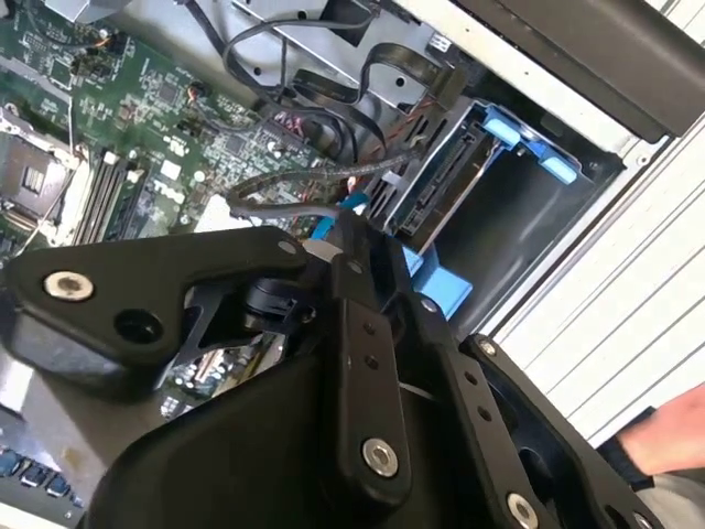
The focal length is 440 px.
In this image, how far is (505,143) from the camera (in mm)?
198

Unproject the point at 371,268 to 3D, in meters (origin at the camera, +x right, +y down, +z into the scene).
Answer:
(0.007, 0.002, 0.149)

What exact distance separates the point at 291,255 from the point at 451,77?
8.0cm

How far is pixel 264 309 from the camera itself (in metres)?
0.107

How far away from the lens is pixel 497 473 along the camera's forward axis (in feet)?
0.238

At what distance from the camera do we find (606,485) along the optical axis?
3.38 inches

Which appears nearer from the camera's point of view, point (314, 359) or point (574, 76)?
point (314, 359)

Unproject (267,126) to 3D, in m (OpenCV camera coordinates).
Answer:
(-0.062, -0.101, 0.324)

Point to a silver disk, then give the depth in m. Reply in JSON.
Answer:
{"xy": [440, 187], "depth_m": 0.206}

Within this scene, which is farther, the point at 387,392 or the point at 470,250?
the point at 470,250

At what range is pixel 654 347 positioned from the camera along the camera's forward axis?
39.9 cm

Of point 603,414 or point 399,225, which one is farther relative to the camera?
point 603,414

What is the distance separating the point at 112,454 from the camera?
0.199 feet

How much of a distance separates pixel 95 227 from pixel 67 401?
1.100ft

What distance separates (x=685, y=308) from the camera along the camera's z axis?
37.9cm

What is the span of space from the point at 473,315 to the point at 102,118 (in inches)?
12.16

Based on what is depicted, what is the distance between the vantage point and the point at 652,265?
36.4 centimetres

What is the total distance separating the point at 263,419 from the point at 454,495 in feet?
0.116
